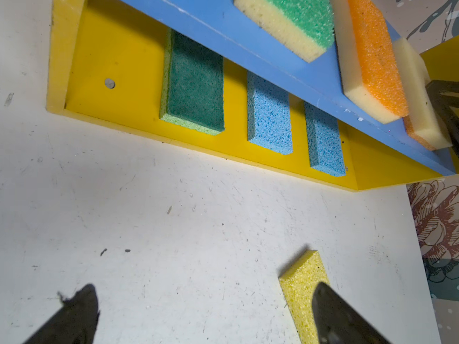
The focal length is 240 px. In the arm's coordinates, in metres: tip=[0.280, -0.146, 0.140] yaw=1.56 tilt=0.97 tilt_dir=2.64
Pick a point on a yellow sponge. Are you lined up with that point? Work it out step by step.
Yellow sponge: at (426, 127)
Going straight down, the gripper lands at: (112, 273)
Error right in the picture ≈ 0.257 m
Error up in the picture ≈ 0.127 m
Picture right, in the arm's axes = (cos(yaw), sin(yaw)) = (cos(1.56), sin(1.56)) = (0.011, 1.000)
Picture up, in the arm's axes = (-sin(yaw), cos(yaw)) = (-1.000, 0.011)
Move = error right × picture right + error up × picture up = 0.257 × (0.011, 1.000) + 0.127 × (-1.000, 0.011) = (-0.124, 0.258) m
Target = tip + move = (0.280, -0.146) + (-0.124, 0.258) = (0.156, 0.112) m
Distance to move = √((-0.124)² + 0.258²) = 0.286 m
Lined up (within 0.02 m)? 0.286 ≥ 0.02, so no
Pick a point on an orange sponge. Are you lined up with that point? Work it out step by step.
Orange sponge: at (370, 74)
Going straight down, the gripper lands at: (112, 273)
Error right in the picture ≈ 0.126 m
Error up in the picture ≈ 0.131 m
Picture right, in the arm's axes = (cos(yaw), sin(yaw)) = (cos(1.56), sin(1.56)) = (0.011, 1.000)
Picture up, in the arm's axes = (-sin(yaw), cos(yaw)) = (-1.000, 0.011)
Move = error right × picture right + error up × picture up = 0.126 × (0.011, 1.000) + 0.131 × (-1.000, 0.011) = (-0.130, 0.127) m
Target = tip + move = (0.280, -0.146) + (-0.130, 0.127) = (0.150, -0.019) m
Distance to move = √((-0.130)² + 0.127²) = 0.182 m
Lined up (within 0.02 m)? 0.182 ≥ 0.02, so no
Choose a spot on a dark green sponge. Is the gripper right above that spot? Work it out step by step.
Dark green sponge: at (192, 100)
Going straight down, the gripper lands at: (112, 273)
Error right in the picture ≈ 0.053 m
Error up in the picture ≈ 0.156 m
Picture right, in the arm's axes = (cos(yaw), sin(yaw)) = (cos(1.56), sin(1.56)) = (0.011, 1.000)
Picture up, in the arm's axes = (-sin(yaw), cos(yaw)) = (-1.000, 0.011)
Move = error right × picture right + error up × picture up = 0.053 × (0.011, 1.000) + 0.156 × (-1.000, 0.011) = (-0.155, 0.055) m
Target = tip + move = (0.280, -0.146) + (-0.155, 0.055) = (0.125, -0.091) m
Distance to move = √((-0.155)² + 0.055²) = 0.164 m
Lined up (within 0.02 m)? 0.164 ≥ 0.02, so no
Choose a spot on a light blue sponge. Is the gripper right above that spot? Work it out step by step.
Light blue sponge: at (269, 126)
Going straight down, the gripper lands at: (112, 273)
Error right in the picture ≈ 0.177 m
Error up in the picture ≈ 0.163 m
Picture right, in the arm's axes = (cos(yaw), sin(yaw)) = (cos(1.56), sin(1.56)) = (0.011, 1.000)
Picture up, in the arm's axes = (-sin(yaw), cos(yaw)) = (-1.000, 0.011)
Move = error right × picture right + error up × picture up = 0.177 × (0.011, 1.000) + 0.163 × (-1.000, 0.011) = (-0.161, 0.179) m
Target = tip + move = (0.280, -0.146) + (-0.161, 0.179) = (0.119, 0.033) m
Distance to move = √((-0.161)² + 0.179²) = 0.241 m
Lined up (within 0.02 m)? 0.241 ≥ 0.02, so no
